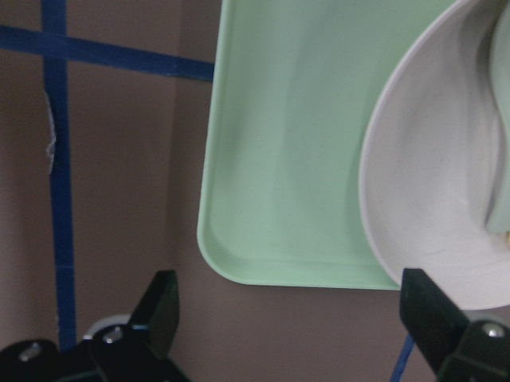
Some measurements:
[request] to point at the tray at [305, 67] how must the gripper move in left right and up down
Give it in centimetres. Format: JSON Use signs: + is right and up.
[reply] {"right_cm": 1.0, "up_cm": 9.3}
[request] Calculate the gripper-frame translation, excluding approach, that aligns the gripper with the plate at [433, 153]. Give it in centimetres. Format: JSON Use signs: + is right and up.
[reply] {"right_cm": 8.9, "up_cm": 4.6}
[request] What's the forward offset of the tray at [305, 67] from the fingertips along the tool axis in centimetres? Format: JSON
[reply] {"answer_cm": 5.4}
